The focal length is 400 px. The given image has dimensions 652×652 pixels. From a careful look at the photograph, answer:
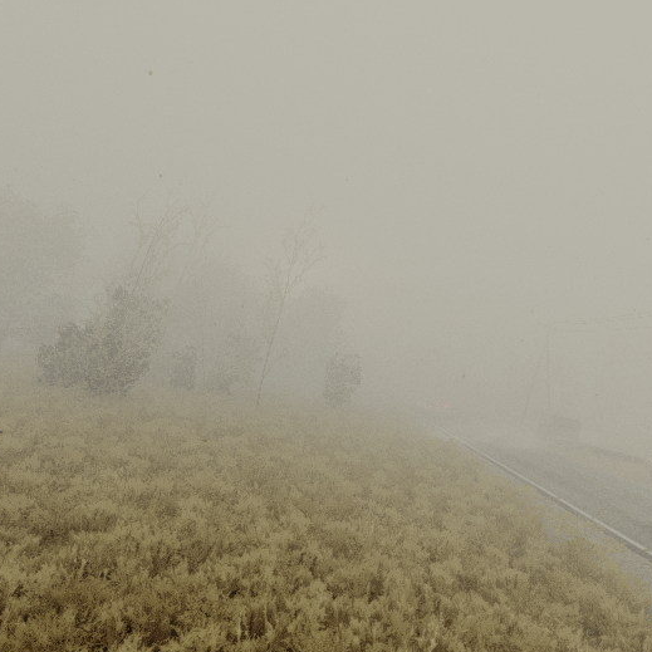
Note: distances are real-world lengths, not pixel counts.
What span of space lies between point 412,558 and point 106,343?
56.6 ft

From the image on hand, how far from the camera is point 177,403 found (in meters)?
20.0

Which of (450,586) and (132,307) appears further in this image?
(132,307)

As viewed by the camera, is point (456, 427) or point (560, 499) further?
point (456, 427)

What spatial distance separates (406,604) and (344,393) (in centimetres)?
2654

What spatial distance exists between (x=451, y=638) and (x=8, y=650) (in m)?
4.93

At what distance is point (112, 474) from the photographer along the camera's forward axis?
8.37 meters

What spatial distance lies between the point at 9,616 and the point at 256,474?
644 centimetres

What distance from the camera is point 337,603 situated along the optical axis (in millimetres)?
5535

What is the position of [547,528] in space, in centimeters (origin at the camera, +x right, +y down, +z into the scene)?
(614, 567, 1090)

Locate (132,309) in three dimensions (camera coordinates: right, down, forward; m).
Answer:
(-11.61, -0.86, 24.12)

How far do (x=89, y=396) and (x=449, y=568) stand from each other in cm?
1779

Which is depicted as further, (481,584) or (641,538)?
(641,538)

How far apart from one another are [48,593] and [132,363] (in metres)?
17.0

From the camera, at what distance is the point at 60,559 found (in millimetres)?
5520

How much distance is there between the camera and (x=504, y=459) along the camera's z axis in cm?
2075

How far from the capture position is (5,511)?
20.7 ft

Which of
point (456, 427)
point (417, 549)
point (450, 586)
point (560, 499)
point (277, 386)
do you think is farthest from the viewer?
point (277, 386)

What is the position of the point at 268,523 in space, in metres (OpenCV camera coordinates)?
(-1.13, 3.89, 7.65)

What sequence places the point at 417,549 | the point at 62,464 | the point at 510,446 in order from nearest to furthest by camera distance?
the point at 417,549 → the point at 62,464 → the point at 510,446

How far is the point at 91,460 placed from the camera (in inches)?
396

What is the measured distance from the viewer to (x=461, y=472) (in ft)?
50.3
